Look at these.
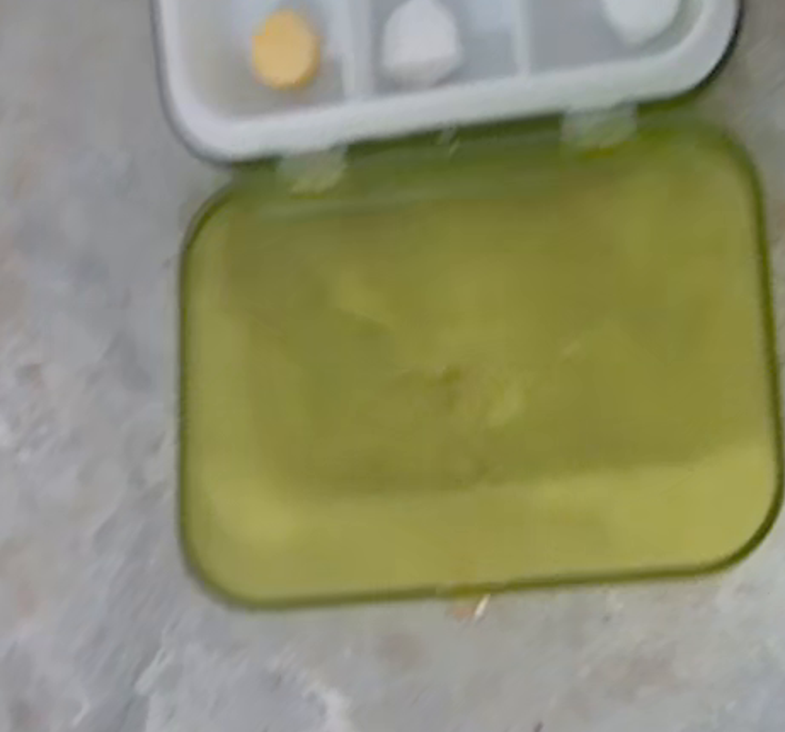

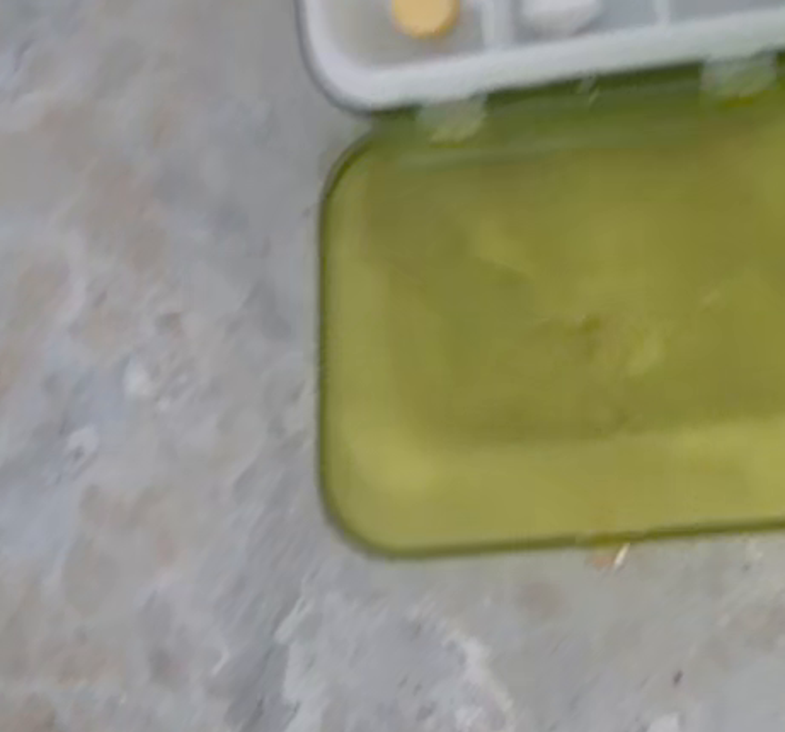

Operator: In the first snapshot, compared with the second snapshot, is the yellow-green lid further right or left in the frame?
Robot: left
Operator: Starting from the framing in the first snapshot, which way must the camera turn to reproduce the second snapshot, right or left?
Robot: left
